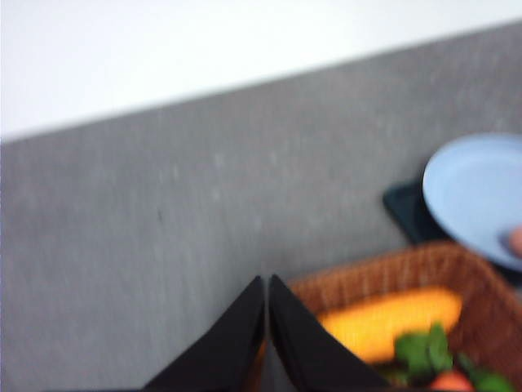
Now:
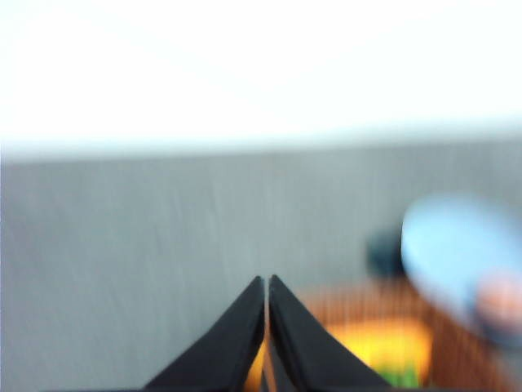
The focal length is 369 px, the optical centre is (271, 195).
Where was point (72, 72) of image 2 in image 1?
[35, 45]
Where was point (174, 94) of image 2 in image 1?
[151, 48]
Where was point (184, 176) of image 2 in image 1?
[180, 142]
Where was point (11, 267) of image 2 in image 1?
[21, 275]
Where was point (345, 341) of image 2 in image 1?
[365, 330]
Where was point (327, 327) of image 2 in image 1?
[345, 308]
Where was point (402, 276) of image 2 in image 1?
[425, 229]
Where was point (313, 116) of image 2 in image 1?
[313, 43]
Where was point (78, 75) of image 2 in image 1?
[43, 47]
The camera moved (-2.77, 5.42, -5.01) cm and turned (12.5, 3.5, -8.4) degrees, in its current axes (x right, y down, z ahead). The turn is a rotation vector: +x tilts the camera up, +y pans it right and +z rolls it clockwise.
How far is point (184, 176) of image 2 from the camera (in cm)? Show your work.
Same point in image 1: (180, 142)
Lens distortion: small
With the camera's turn undone = (180, 142) rotated by (-12.5, -3.5, 8.4) degrees = (160, 208)
Shift in y = 208 - 176 = 32 px
Pixels from centre = 208 - 195 = 13 px
Depth = (focal length × move down - pixels from centre × move ahead) / shift = (369 × 5.42 - 13 × (-5.01)) / 32 = (1999.98 - (-65.13)) / 32 = 2065.11 / 32 = 64.5 cm
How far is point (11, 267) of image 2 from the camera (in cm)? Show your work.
Same point in image 1: (21, 275)
Lens distortion: small
With the camera's turn undone = (21, 275) rotated by (-12.5, -3.5, 8.4) degrees = (-48, 326)
Shift in x = -48 - 11 = -59 px
Pixels from centre = -48 - 271 = -319 px
Depth = (focal length × move right - pixels from centre × move ahead) / shift = (369 × (-2.77) - (-319) × (-5.01)) / (-59) = (-1022.13 - 1598.19) / (-59) = -2620.32 / (-59) = 44.4 cm
